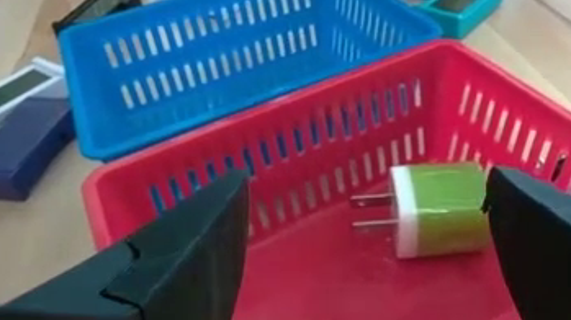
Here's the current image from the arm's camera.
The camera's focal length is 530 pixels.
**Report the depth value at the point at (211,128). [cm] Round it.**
20 cm.

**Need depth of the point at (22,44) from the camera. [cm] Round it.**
40 cm.

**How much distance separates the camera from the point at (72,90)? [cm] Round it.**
23 cm.

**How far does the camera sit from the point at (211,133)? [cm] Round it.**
20 cm.

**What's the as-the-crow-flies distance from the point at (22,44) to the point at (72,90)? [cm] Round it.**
21 cm.

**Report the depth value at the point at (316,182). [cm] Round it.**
23 cm.

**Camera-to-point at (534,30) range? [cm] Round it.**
32 cm.

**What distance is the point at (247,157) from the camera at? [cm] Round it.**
21 cm.

